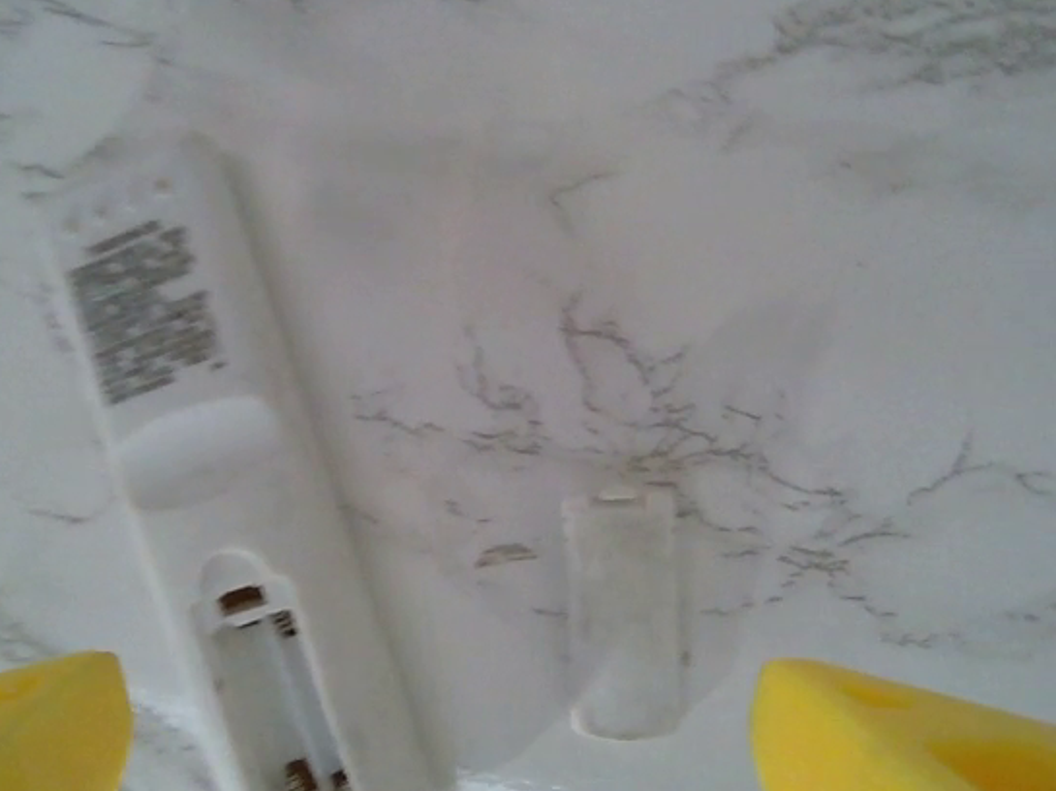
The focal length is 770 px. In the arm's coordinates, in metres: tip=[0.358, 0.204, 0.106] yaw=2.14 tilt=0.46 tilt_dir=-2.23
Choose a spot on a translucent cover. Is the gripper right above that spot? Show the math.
Translucent cover: pixel (621, 607)
Spot straight below the gripper: (505, 548)
Gap right in the picture ≈ 0.028 m
Gap up in the picture ≈ -0.011 m
Picture right, in the arm's axes = (cos(yaw), sin(yaw)) = (cos(2.14), sin(2.14)) = (-0.539, 0.842)
Picture up, in the arm's axes = (-sin(yaw), cos(yaw)) = (-0.842, -0.539)
Move = gap right × picture right + gap up × picture up = 0.028 × (-0.539, 0.842) + (-0.011) × (-0.842, -0.539) = (-0.006, 0.030) m
Goal = tip + move = (0.358, 0.204) + (-0.006, 0.030) = (0.352, 0.234) m
Length of the move = √((-0.006)² + 0.030²) = 0.031 m
Lined up (within 0.02 m)? 0.031 ≥ 0.02, so no
